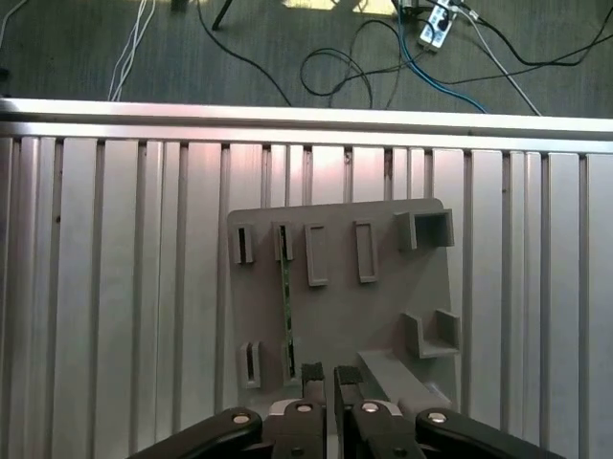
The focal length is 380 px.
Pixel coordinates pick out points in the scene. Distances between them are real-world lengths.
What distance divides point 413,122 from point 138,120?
268 millimetres

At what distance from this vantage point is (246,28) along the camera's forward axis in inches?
48.07

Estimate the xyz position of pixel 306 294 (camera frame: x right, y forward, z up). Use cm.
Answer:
(0.1, 35.8, -5.5)

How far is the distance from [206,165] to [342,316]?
0.194 meters

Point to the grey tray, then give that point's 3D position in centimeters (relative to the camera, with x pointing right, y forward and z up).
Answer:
(383, 306), at (7.5, 36.0, -6.8)

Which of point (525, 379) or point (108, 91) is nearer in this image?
point (525, 379)

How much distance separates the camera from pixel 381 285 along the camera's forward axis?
360mm

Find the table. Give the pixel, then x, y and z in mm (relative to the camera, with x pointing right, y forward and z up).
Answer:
(114, 287), at (-181, 358, -50)

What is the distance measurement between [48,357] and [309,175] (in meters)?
0.302

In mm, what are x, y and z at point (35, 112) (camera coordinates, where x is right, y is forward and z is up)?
(-257, 358, 117)

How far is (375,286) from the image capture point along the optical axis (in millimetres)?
360

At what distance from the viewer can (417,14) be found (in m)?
1.212

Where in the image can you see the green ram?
(287, 306)

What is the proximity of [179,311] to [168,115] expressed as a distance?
7.43 inches

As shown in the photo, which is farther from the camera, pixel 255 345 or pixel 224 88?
pixel 224 88

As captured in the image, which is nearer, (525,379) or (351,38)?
(525,379)

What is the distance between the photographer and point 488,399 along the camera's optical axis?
1.203 feet

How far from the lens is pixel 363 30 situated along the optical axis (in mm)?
1234

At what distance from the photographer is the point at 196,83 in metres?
1.209

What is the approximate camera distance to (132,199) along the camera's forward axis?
14.26 inches
